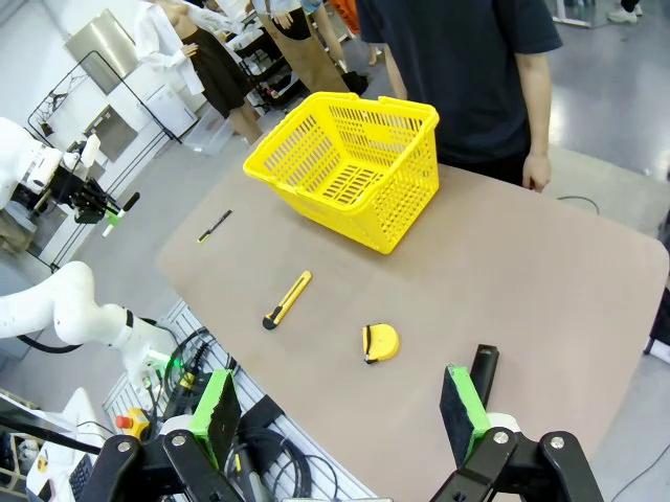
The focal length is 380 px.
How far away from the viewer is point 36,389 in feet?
8.82

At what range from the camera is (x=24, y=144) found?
1.602 feet

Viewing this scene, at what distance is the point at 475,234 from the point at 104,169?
13.214ft

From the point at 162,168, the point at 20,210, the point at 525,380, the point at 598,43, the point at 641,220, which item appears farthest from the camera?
the point at 162,168

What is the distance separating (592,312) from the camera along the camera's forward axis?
493 mm

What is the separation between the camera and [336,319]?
697 millimetres

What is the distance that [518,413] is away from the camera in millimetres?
472

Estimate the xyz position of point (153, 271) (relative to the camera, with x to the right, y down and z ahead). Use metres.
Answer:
(-1.358, 0.081, 2.636)

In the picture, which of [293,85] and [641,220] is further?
[293,85]

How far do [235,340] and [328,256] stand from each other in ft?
0.87

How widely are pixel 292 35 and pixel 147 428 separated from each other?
198.7 centimetres

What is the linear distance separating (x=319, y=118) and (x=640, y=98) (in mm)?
2222

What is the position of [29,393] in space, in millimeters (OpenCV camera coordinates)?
(-3002, 1311, 2713)

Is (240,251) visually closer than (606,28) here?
Yes

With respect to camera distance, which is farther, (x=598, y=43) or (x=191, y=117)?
(x=191, y=117)

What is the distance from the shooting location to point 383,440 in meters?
0.54

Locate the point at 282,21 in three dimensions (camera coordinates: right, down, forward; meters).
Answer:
(-0.280, -1.270, 1.734)

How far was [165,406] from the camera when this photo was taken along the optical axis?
907 millimetres

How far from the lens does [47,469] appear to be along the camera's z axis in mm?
911

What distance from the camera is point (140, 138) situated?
365.0cm

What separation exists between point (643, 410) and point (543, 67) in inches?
47.29

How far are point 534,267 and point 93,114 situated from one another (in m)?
4.12

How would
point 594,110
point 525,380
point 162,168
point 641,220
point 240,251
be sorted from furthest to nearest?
point 162,168 > point 594,110 > point 641,220 > point 240,251 > point 525,380
